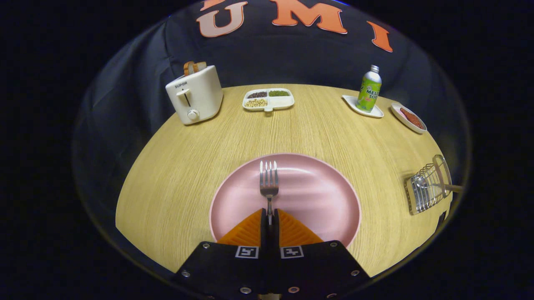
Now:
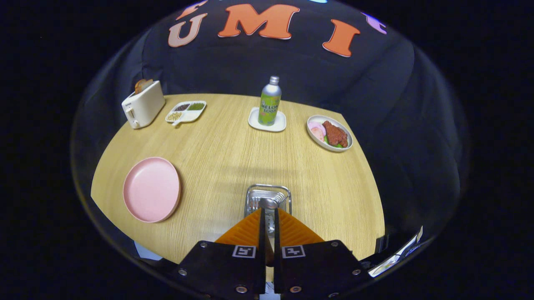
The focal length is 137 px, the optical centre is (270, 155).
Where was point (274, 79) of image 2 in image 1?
[375, 67]
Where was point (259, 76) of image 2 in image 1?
[328, 67]
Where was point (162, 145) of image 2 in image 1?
[260, 137]
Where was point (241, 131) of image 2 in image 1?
[352, 117]
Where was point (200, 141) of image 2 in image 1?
[320, 129]
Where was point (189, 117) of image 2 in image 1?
[281, 103]
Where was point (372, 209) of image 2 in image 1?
out of view
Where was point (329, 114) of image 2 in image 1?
[393, 102]
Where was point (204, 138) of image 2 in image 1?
[322, 125]
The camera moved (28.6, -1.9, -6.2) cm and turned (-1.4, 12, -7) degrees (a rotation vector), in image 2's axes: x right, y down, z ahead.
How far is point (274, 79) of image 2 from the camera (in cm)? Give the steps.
Match in image 1: (375, 67)
Lens distortion: too large to triangulate
Depth by eye: about 34.5 cm
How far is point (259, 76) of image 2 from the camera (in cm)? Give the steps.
Match in image 1: (328, 67)
Lens distortion: too large to triangulate
Depth by eye: about 57.7 cm
